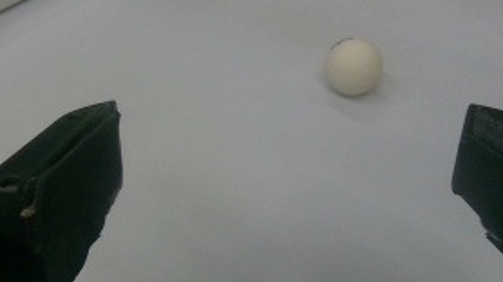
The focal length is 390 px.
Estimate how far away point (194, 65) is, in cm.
33.0
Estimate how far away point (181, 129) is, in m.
0.280
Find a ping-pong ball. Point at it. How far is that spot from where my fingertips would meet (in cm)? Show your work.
Where the fingertips would meet: pixel (278, 123), depth ≈ 11.2 cm
Ping-pong ball: pixel (355, 60), depth ≈ 26.5 cm
Forward = object depth − fingertip depth = 26.5 − 11.2 = 15.3 cm
Right of the fingertips ≈ 6.4 cm
Down from the fingertips ≈ -3.4 cm
Distance = √(forward² + right² + down²) = √(15.3² + 6.4² + (-3.4)²) = 16.9 cm
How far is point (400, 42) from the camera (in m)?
0.335
